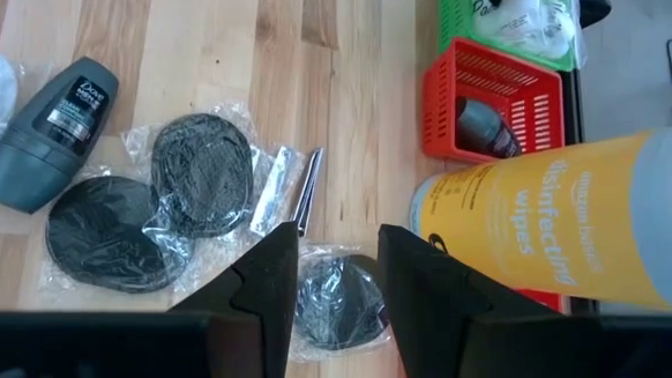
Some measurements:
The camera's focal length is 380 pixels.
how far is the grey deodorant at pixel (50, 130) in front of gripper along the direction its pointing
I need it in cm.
12.3
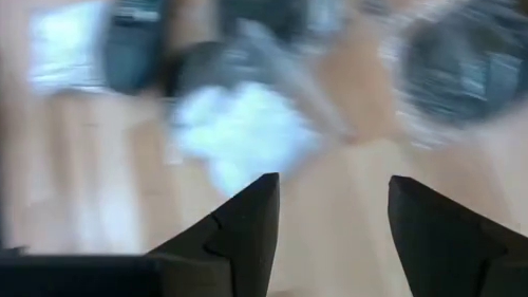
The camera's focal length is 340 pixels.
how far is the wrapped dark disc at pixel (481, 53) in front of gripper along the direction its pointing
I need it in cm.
11.6
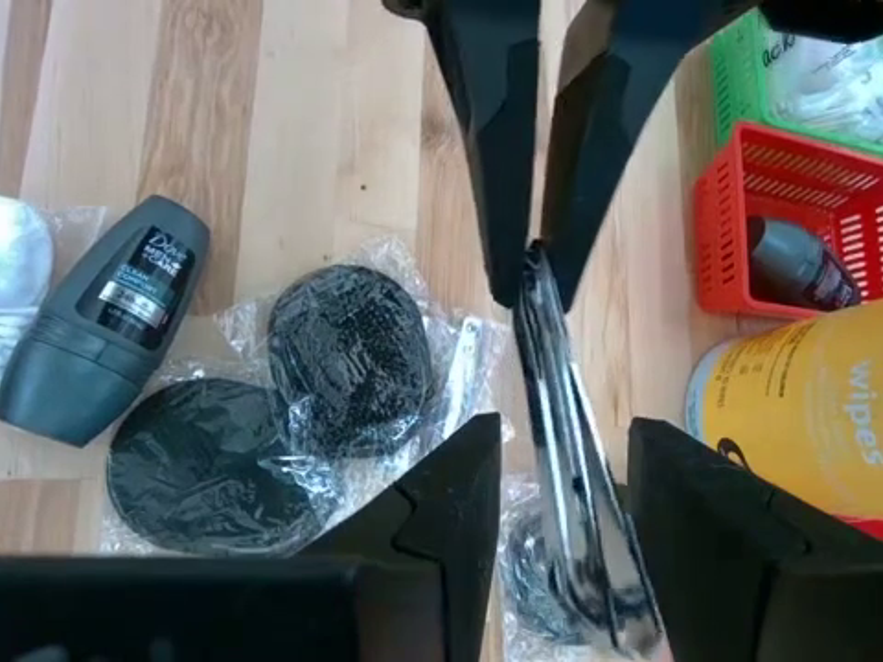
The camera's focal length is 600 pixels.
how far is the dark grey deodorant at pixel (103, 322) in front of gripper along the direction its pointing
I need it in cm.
11.9
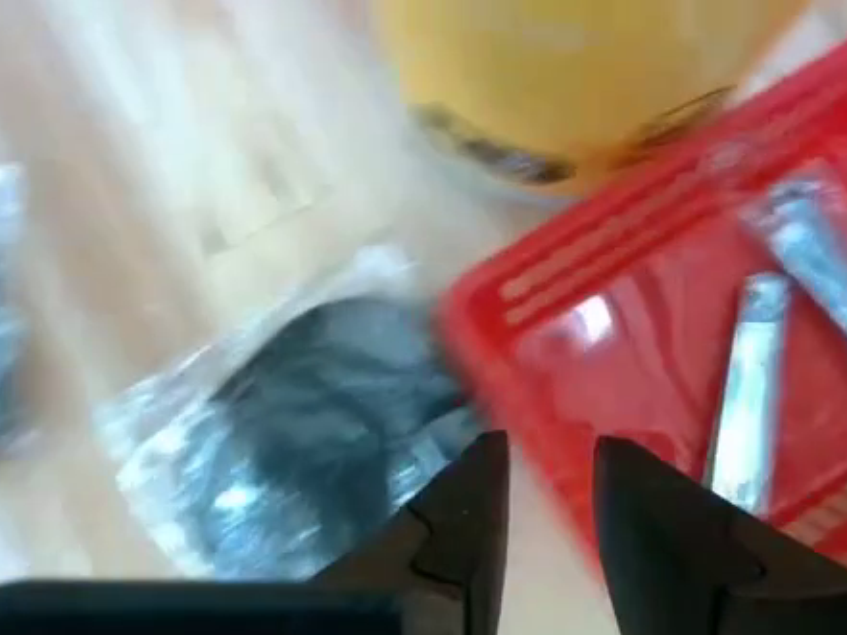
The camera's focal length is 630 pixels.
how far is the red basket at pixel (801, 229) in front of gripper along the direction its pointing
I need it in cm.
9.5
